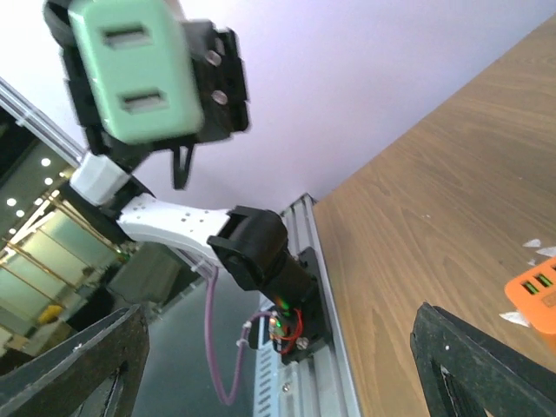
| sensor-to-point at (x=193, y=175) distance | 71.6 cm |
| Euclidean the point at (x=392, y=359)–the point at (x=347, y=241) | 21.4 cm |
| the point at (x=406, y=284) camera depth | 35.6 cm |
